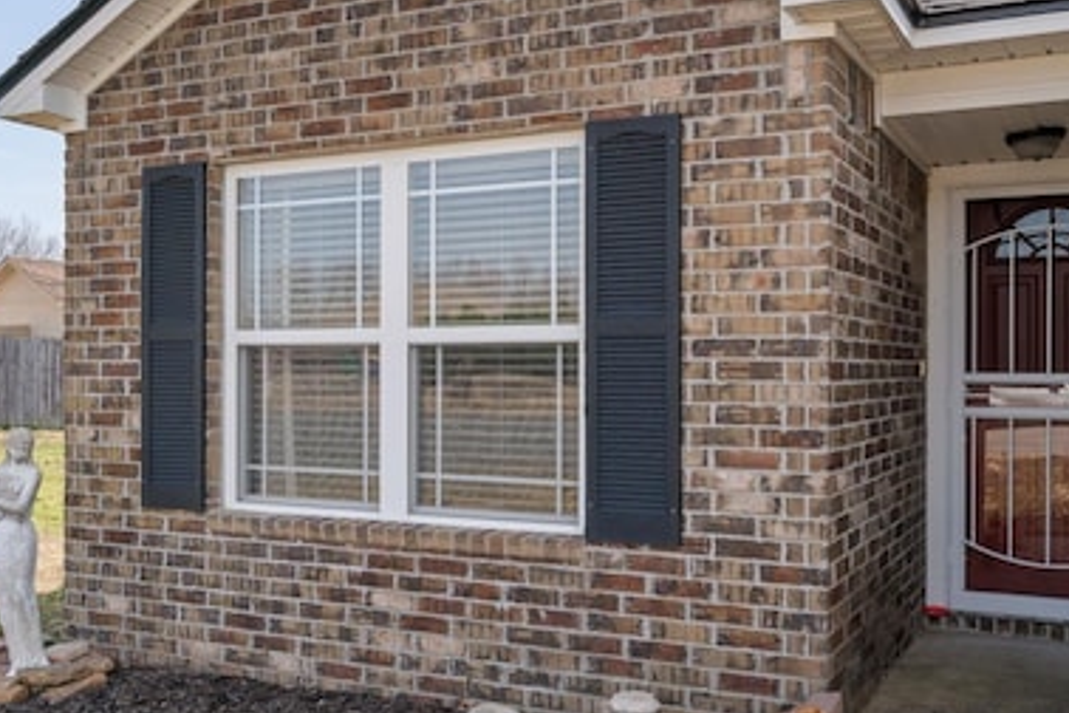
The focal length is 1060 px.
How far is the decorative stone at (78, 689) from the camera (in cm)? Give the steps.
Edge pixels: (42, 699), (109, 676)
Physical size: about 32.6 cm
Size in the image = sqrt((109 - 42)^2 + (699 - 676)^2) = 71 px
Distance from the camera = focal length * physical size / size in the image = 1060 * 32.6 / 71 = 486.7 cm
